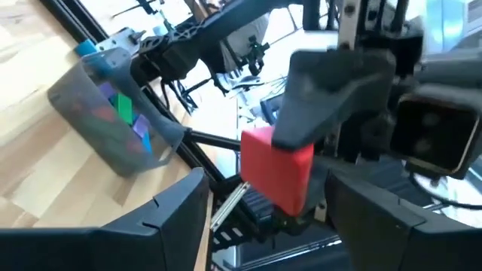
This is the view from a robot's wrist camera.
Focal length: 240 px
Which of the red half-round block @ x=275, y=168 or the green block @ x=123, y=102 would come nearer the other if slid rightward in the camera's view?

the green block

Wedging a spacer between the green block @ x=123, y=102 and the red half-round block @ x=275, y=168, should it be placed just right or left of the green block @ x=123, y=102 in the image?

right

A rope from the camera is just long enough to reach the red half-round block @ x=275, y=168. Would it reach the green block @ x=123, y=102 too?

no

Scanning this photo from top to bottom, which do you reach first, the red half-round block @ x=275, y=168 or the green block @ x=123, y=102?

the green block

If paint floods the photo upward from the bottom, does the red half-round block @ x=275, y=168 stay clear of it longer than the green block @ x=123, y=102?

no

